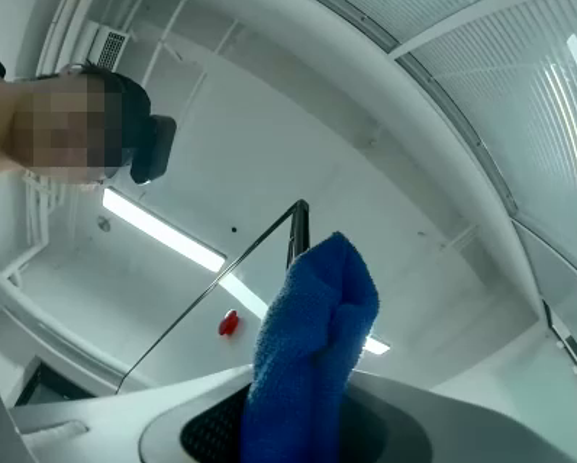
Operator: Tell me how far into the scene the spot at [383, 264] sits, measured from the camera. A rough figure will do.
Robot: 93 inches from the camera.
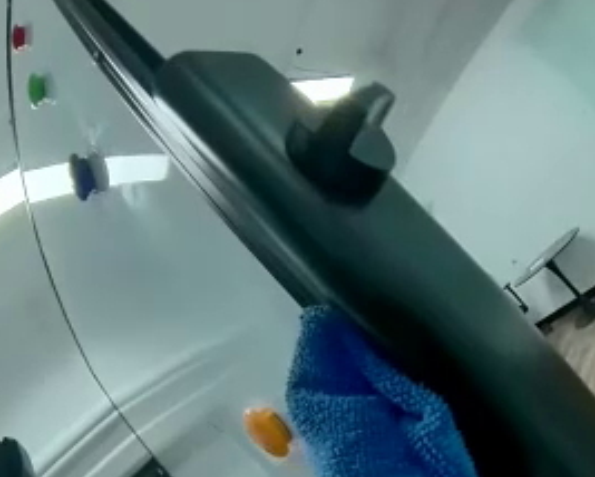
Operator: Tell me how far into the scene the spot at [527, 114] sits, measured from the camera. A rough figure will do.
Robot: 91 inches from the camera.
